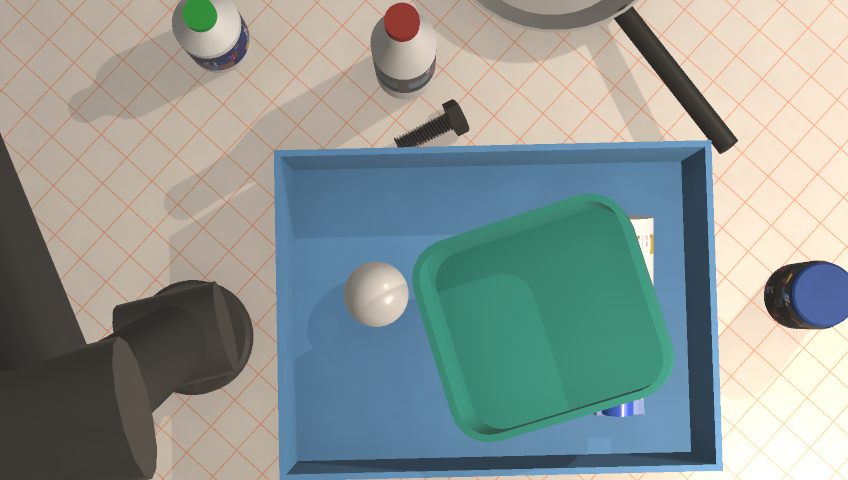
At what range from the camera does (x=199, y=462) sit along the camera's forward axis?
1357 millimetres

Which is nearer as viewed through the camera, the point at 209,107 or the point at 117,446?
the point at 117,446

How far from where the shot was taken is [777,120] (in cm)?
137.7

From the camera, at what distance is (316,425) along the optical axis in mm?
1357

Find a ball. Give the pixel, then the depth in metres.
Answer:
(376, 294), 1.301 metres

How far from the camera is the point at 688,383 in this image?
1359mm

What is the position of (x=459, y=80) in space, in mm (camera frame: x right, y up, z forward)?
(36, 160, 1379)

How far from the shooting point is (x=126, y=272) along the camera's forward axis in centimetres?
136.8

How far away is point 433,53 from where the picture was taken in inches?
48.78

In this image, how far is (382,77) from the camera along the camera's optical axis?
1298 millimetres

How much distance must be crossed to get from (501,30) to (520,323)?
312 millimetres

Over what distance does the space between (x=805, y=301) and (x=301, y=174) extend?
50.0cm

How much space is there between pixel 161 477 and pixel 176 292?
0.224m

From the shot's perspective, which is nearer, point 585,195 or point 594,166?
point 585,195

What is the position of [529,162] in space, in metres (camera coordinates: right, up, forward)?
(0.104, 0.076, 1.351)

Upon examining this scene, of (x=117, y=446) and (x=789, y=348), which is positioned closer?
(x=117, y=446)

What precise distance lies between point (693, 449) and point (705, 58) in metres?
0.390

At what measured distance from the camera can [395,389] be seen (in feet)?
4.457
